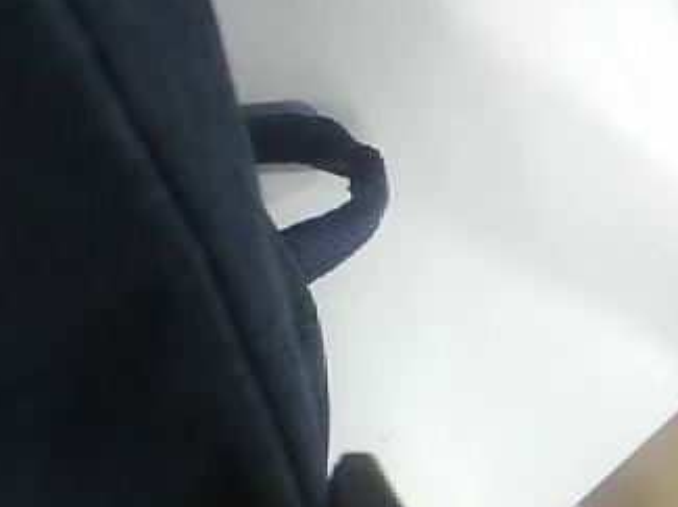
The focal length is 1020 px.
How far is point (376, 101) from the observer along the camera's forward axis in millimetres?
326

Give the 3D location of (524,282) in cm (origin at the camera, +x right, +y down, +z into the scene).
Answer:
(6.4, 1.0, 35.8)

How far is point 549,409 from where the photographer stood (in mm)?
367

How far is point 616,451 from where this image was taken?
15.08 inches

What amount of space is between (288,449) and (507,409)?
0.864ft

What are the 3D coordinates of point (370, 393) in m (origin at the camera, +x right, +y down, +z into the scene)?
(0.010, 0.045, 0.333)

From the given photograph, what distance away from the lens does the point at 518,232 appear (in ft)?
1.163

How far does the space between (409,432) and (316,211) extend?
0.083 m

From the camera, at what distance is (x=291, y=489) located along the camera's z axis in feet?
0.342

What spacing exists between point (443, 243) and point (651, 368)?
10.3cm

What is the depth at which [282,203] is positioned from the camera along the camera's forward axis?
12.26 inches

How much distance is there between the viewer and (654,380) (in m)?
0.388

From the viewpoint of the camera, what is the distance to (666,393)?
39.1 cm

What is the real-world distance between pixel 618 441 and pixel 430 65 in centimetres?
15.6

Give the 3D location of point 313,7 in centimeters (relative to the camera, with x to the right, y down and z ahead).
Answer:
(-0.8, -7.5, 31.4)

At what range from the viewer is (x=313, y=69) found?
0.315 m

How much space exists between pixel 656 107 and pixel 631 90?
13mm

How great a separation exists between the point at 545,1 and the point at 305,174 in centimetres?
10.7
